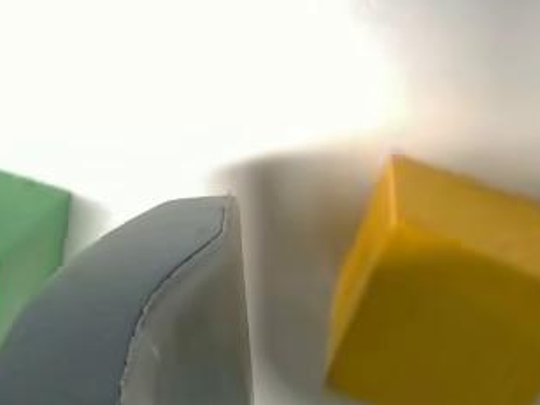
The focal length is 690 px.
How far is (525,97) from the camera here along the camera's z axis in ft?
0.492

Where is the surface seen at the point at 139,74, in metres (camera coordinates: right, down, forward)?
(-0.030, -0.029, 0.160)

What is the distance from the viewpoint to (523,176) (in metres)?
0.157

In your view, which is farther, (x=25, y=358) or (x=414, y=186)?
(x=414, y=186)

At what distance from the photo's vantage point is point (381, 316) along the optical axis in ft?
0.410

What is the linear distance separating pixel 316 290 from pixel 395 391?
0.049 m

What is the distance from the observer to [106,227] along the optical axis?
0.177 metres

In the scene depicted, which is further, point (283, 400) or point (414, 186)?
point (283, 400)

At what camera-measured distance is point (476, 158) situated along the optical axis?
156 mm

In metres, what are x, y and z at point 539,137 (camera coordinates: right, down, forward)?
(0.058, -0.014, 0.153)

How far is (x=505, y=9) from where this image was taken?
5.67 inches

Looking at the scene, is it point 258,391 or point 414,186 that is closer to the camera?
point 414,186

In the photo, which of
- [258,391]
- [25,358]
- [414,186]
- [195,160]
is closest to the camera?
[25,358]

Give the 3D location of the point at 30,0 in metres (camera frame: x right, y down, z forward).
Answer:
(-0.054, -0.045, 0.156)

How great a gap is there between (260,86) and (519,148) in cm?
5.9

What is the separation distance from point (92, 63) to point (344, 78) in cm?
5.8

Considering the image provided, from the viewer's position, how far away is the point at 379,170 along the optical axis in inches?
6.31

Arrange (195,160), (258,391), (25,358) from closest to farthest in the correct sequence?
(25,358)
(195,160)
(258,391)

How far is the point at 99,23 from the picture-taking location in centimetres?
15.7

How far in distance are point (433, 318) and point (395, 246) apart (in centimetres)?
1.5

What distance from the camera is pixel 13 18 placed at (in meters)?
0.159

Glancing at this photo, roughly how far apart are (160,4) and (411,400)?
3.88 inches

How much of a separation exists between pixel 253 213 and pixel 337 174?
23mm
